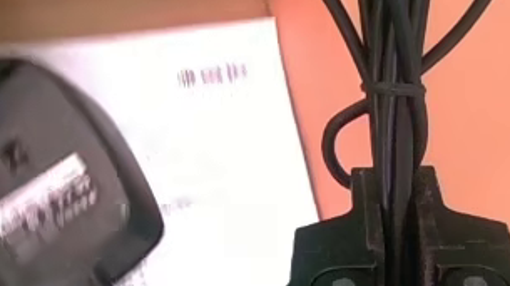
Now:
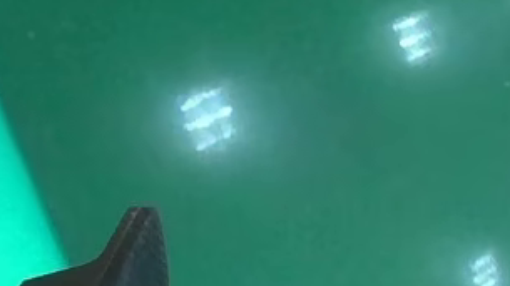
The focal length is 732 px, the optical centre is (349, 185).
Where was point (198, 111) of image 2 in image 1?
out of view
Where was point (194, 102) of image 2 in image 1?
out of view
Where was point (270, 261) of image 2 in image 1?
out of view
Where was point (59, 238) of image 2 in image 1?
out of view
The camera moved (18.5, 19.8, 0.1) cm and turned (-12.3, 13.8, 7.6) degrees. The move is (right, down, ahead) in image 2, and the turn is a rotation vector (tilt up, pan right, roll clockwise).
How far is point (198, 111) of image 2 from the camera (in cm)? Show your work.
In image 1: out of view, so can't triangulate
Depth by eye ≈ 51.3 cm
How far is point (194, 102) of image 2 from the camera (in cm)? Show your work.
In image 1: out of view, so can't triangulate
Depth by eye ≈ 51.0 cm
